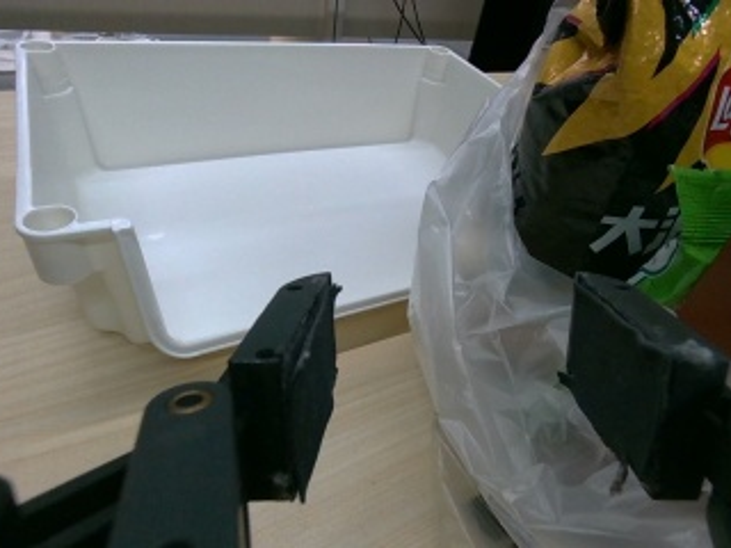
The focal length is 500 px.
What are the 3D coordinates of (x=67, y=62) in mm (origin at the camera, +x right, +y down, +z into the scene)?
(-174, -124, 308)

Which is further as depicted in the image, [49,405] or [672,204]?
[49,405]

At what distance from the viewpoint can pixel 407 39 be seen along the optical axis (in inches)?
65.67

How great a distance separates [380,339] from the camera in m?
0.265

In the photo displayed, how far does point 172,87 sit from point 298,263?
149 millimetres

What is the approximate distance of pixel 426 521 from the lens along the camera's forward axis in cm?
19.6

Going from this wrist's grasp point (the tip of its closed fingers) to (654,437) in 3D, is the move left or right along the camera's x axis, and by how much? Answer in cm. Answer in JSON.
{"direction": "right", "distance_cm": 2.3}

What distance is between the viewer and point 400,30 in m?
1.645

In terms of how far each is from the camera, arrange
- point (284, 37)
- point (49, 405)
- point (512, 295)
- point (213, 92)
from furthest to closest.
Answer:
point (284, 37) > point (213, 92) > point (49, 405) > point (512, 295)

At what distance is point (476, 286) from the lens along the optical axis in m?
0.149

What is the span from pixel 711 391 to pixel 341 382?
18.9 cm

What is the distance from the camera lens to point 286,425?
0.230 ft

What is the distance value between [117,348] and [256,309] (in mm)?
66

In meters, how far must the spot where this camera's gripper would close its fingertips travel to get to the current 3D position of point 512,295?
0.041

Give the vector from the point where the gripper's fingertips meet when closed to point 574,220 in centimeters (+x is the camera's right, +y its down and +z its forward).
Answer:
(4.9, -2.5, 4.7)

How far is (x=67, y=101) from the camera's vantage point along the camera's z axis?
1.027 feet

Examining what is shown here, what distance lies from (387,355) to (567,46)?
166mm

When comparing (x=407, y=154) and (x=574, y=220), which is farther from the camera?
(x=407, y=154)

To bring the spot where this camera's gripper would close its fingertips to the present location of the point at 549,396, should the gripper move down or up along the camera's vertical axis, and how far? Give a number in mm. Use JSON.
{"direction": "down", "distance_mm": 28}

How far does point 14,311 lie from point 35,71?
0.452 ft

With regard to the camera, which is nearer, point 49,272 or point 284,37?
point 49,272

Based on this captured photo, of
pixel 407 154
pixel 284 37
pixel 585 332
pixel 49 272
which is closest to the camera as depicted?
pixel 585 332

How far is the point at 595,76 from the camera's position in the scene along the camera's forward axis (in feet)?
0.457

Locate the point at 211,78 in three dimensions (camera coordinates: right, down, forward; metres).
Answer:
(-0.103, -0.132, 0.344)

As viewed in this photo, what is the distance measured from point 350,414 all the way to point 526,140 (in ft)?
0.467

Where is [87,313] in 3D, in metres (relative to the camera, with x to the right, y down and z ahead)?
(-0.125, 0.018, 0.237)

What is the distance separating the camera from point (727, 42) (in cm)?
13.4
